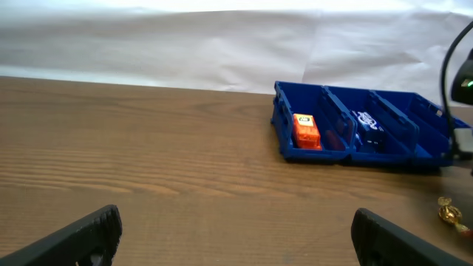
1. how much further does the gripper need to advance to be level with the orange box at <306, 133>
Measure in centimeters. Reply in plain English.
Around 29 centimeters forward.
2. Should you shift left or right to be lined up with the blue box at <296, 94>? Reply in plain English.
It's right for the blue box at <296, 94>.
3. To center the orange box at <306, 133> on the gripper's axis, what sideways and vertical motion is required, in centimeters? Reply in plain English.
Move the gripper 10 centimeters right and 10 centimeters down.
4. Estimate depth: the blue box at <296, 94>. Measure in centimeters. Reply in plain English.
Approximately 48 centimeters.
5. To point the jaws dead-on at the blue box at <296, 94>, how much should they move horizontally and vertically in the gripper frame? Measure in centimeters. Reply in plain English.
To line the gripper up with the blue box at <296, 94> in its own frame, it should move 11 centimeters right and 7 centimeters down.
